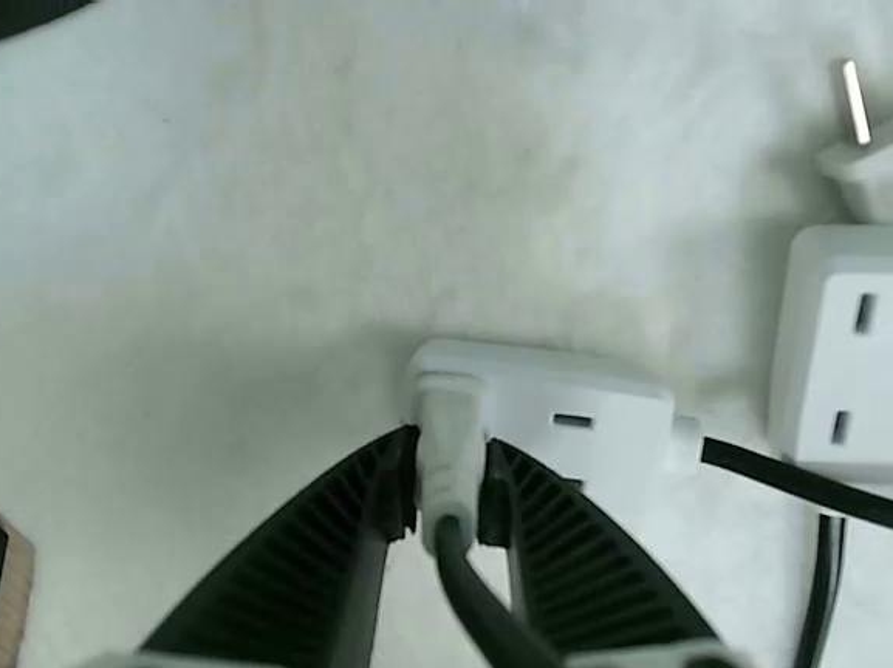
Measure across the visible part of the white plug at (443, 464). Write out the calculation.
Actual size: about 1.2 cm
Endpoints: (417, 464), (485, 464)
Size in pixels = 485 - 417 = 68 px
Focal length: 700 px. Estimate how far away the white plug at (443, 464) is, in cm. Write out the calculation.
Distance from the camera = focal length * actual size / size in pixels = 700 * 1.2 / 68 = 12.4 cm
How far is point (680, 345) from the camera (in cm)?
14.0
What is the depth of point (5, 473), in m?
0.149
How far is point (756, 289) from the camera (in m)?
0.136
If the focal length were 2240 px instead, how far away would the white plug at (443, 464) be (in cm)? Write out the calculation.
Distance from the camera = focal length * actual size / size in pixels = 2240 * 1.2 / 68 = 39.5 cm
